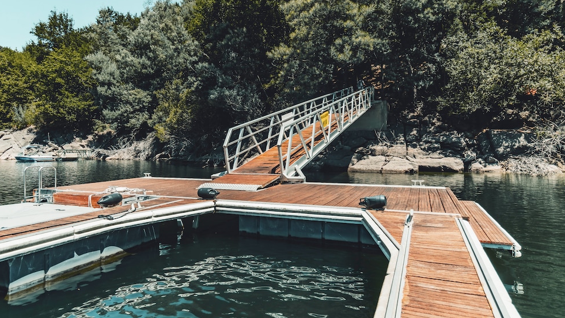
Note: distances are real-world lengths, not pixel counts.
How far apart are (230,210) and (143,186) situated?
16.3 feet

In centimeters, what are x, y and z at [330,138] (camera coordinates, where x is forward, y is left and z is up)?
(1651, -225, 97)

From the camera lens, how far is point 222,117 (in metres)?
32.1

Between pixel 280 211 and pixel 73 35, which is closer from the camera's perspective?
pixel 280 211

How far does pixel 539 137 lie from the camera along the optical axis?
71.3 ft

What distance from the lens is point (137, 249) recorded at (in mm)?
8145

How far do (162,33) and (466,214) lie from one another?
37.3 meters

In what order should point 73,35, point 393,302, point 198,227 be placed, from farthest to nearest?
point 73,35, point 198,227, point 393,302

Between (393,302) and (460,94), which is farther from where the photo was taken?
(460,94)

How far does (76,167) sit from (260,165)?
2423 centimetres

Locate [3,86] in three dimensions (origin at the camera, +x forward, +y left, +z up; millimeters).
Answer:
(52520, 41978, 10907)

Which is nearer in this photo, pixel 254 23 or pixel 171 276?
pixel 171 276

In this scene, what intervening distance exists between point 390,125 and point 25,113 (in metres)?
50.4

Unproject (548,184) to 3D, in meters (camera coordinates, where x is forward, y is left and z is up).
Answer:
(17.00, -12.85, -1.23)

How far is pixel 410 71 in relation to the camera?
25085mm

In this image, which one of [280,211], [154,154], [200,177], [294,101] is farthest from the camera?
[154,154]

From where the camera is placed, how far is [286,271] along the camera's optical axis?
6883 millimetres

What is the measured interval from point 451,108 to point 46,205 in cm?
2457

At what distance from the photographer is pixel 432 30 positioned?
24.3m

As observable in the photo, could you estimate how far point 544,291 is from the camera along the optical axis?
5658 millimetres

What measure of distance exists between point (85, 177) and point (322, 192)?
18.6 m

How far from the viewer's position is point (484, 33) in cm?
2316

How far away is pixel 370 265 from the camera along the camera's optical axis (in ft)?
23.4
